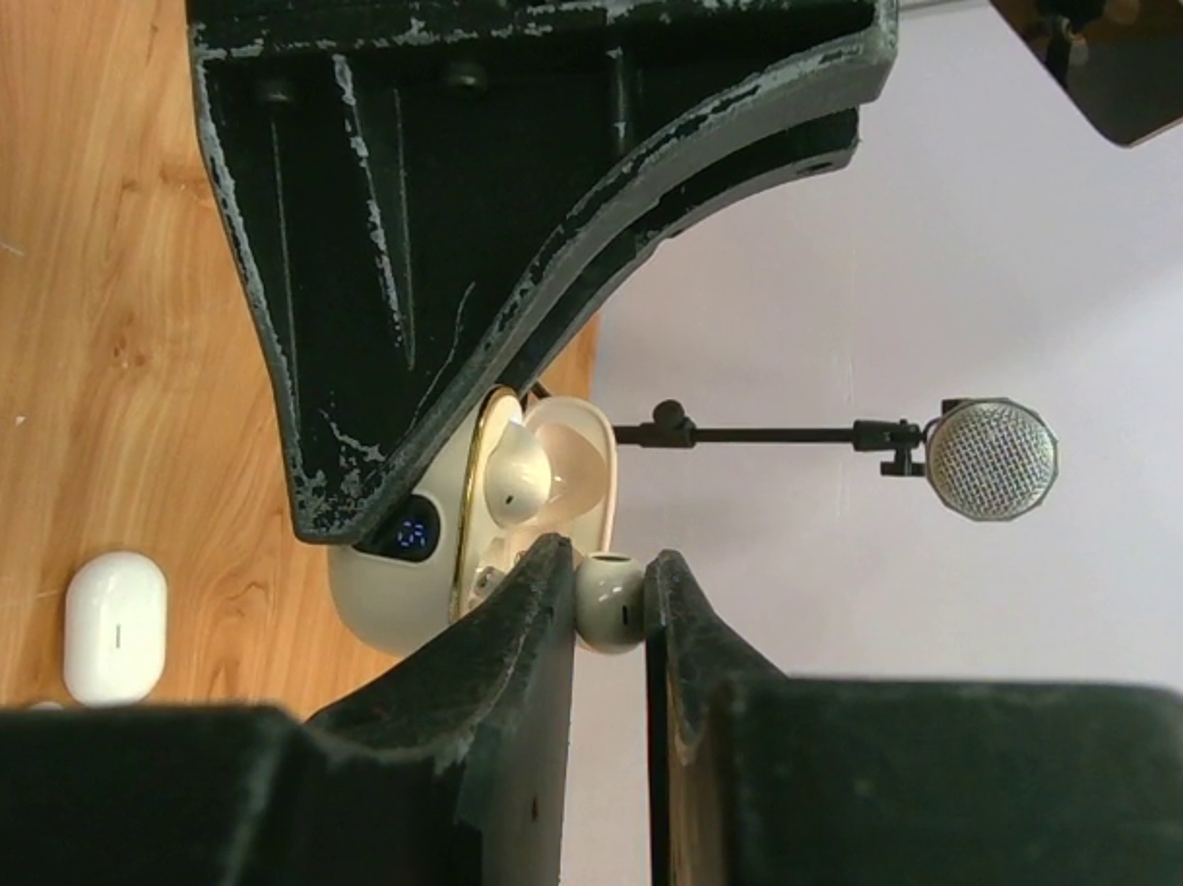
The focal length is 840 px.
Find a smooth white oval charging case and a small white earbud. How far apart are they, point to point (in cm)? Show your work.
Smooth white oval charging case: at (117, 586), depth ≈ 35.1 cm
Small white earbud: at (607, 572), depth ≈ 14.3 cm
Offset across the image ≈ 22.0 cm
Depth offset = 35.1 − 14.3 = 20.8 cm
Straight-line distance = √(offset across the image² + depth offset²) = √(22.0² + 20.8²) = 30.3 cm
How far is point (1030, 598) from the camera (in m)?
0.600
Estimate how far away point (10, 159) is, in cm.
33.0
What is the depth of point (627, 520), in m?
0.740
